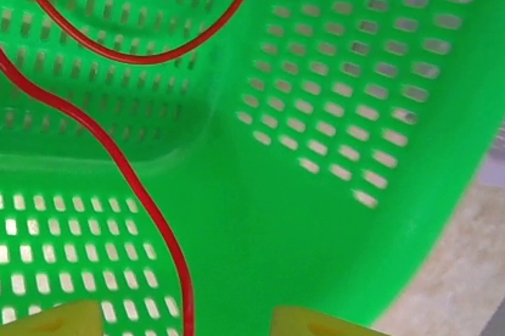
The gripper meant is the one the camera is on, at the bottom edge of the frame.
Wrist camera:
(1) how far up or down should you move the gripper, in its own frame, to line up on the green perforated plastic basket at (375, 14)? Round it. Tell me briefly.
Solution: The gripper should go 4 cm up.
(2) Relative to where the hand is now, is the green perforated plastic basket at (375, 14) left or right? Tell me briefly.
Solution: Right, as far as I can tell.
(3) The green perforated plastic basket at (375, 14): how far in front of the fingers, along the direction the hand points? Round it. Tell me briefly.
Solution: Close to 9 cm.
